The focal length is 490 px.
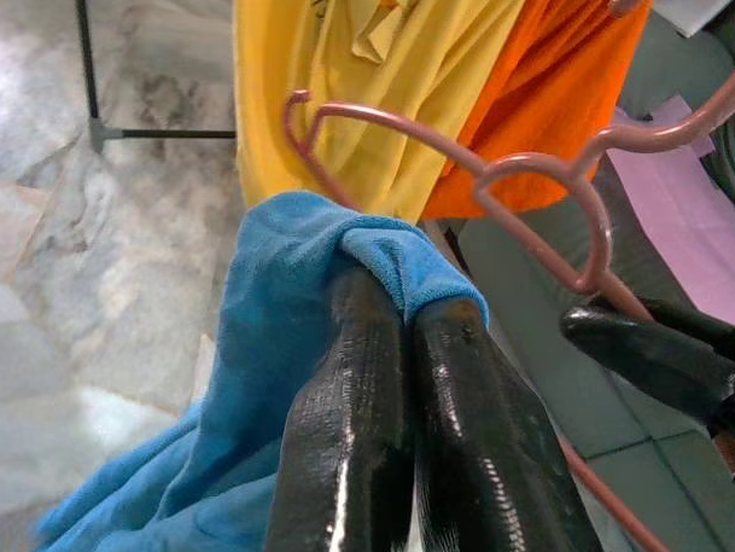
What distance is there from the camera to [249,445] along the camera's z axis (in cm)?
13.3

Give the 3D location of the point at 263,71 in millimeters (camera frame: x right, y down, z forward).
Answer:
(-137, -268, 634)

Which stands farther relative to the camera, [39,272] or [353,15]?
[39,272]

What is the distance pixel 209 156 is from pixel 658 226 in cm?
84.9

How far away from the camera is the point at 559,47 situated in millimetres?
574

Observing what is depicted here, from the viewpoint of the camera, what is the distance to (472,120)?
62.7 cm

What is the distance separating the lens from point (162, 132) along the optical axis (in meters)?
0.97

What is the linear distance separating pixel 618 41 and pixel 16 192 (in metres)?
0.94

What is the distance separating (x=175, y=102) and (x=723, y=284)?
1108 millimetres

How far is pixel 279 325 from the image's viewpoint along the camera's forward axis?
0.382ft

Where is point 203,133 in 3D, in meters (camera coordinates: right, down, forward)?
(-0.344, -0.298, 1.012)

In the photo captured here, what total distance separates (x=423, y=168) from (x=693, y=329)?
19.44 inches

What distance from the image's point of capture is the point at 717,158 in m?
0.97

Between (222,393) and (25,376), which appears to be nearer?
(222,393)

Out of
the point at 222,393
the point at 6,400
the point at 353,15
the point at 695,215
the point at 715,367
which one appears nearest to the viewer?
the point at 222,393

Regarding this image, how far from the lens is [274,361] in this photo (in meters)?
0.12

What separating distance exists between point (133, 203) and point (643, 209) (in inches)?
34.13

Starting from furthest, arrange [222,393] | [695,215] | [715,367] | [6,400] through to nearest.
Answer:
[695,215], [6,400], [715,367], [222,393]

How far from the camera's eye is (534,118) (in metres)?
0.63

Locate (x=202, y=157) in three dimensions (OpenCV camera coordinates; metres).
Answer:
(-0.349, -0.248, 1.019)

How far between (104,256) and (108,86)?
0.45m

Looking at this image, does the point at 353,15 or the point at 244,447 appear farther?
the point at 353,15

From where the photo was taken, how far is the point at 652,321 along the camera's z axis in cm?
19.2
